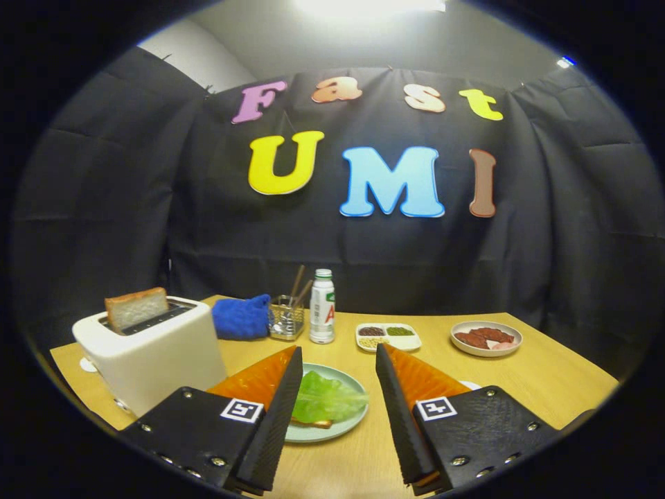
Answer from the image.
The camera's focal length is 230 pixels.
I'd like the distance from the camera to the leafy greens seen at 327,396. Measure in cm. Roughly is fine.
about 26 centimetres
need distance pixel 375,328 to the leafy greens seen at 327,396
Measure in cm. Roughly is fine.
about 34 centimetres
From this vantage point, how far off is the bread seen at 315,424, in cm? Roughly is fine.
about 20 centimetres
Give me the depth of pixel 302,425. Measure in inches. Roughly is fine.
about 8 inches
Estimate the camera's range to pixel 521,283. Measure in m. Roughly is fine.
about 0.64 metres
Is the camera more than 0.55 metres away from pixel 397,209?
yes
